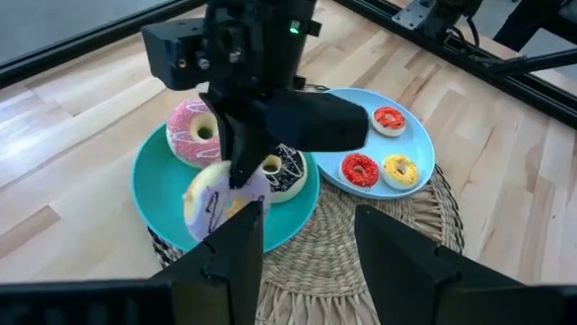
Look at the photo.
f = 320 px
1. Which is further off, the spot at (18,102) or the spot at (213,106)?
the spot at (18,102)
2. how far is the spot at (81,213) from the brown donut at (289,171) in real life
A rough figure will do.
about 21 centimetres
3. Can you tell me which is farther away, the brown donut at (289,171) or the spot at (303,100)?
the brown donut at (289,171)
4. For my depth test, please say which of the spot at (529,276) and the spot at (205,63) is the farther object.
the spot at (529,276)
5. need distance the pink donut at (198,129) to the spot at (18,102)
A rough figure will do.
about 23 centimetres
